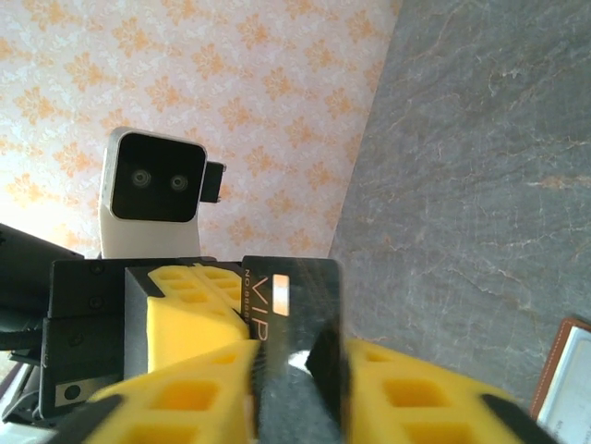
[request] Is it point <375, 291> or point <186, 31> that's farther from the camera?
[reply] Point <186, 31>
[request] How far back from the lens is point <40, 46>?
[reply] 54.5 centimeters
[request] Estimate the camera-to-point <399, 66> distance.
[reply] 55.7 centimeters
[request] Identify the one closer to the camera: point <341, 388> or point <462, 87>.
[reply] Point <341, 388>
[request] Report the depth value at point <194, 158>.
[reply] 18.5 centimeters
